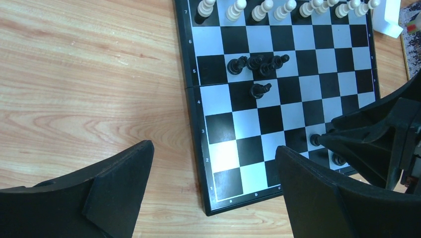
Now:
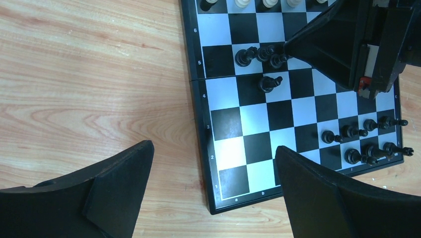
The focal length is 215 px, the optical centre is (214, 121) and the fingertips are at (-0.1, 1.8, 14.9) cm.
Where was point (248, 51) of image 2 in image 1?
[239, 60]
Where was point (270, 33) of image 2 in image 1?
[260, 44]
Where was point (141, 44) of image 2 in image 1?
[139, 54]
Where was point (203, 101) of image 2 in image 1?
[198, 107]
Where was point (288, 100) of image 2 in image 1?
[278, 105]
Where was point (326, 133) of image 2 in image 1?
[315, 136]
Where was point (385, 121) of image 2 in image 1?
[369, 125]
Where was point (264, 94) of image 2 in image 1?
[255, 100]
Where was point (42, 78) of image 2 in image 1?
[45, 85]
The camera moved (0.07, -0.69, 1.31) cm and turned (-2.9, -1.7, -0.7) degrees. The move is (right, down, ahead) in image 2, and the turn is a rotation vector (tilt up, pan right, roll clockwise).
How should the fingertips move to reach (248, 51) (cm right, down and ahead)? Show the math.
Same point in image 1: (239, 60)
Lens distortion: small
Without the rotation = (239, 60) rotated by (2.9, 1.7, 0.7) degrees = (247, 48)
Shift in y = 48 - 51 = -3 px, too small to triangulate
Depth by eye ~ 21.8 cm
Right of the camera = (x - centre x) * depth / focal length = (248 - 214) * 21.8 / 215 = 3.4 cm
Down from the camera = (y - centre y) * depth / focal length = (51 - 121) * 21.8 / 215 = -7.1 cm
Offset = (right, down, depth) - fingertips = (3.4, -7.1, 21.8) - (-0.1, 1.8, 14.9) = (3.5, -8.9, 6.9) cm
Is that point where the fingertips would close? no
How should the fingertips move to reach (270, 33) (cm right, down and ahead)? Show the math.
Same point in image 1: (260, 44)
Lens distortion: small
Without the rotation = (260, 44) rotated by (2.9, 1.7, 0.7) degrees = (269, 32)
Shift in x = 269 - 270 = -1 px, too small to triangulate
Depth by eye ~ 23.1 cm
Right of the camera = (x - centre x) * depth / focal length = (270 - 214) * 23.1 / 215 = 6.0 cm
Down from the camera = (y - centre y) * depth / focal length = (33 - 121) * 23.1 / 215 = -9.5 cm
Offset = (right, down, depth) - fingertips = (6.0, -9.5, 23.1) - (-0.1, 1.8, 14.9) = (6.1, -11.3, 8.2) cm
Is that point where the fingertips would close? no
